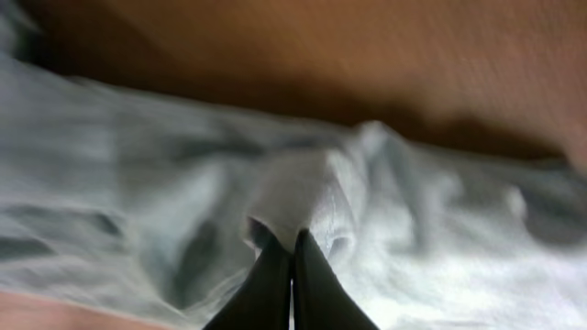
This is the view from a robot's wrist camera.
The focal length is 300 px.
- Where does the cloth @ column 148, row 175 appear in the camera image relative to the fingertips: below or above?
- In the camera image, the cloth @ column 148, row 175 is above the fingertips.
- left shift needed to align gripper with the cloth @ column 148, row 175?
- Yes
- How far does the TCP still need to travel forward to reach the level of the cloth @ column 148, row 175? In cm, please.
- That'd be 5.8 cm.
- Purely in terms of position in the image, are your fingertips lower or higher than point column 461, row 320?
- The fingertips are higher in the image.
